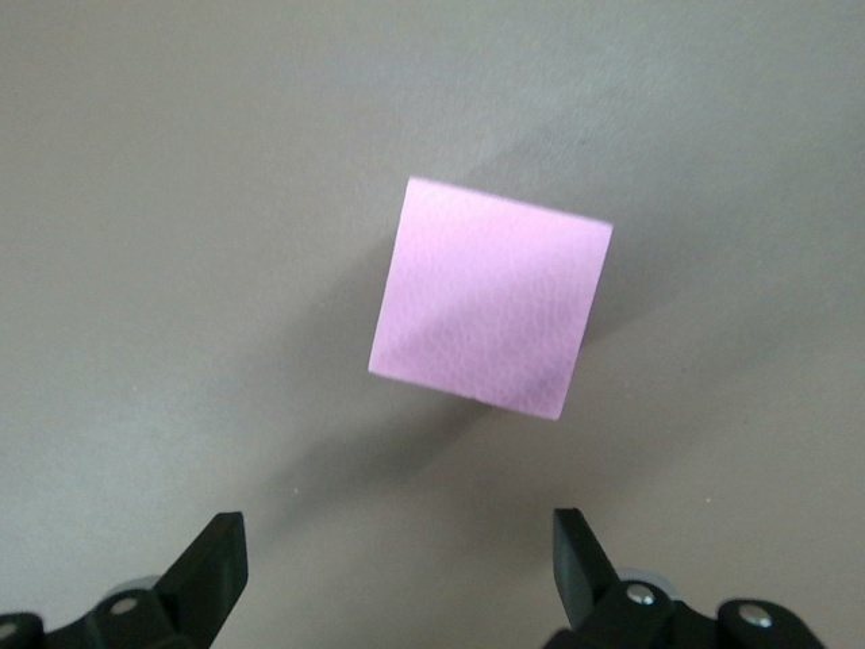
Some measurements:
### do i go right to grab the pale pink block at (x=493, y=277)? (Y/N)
Y.

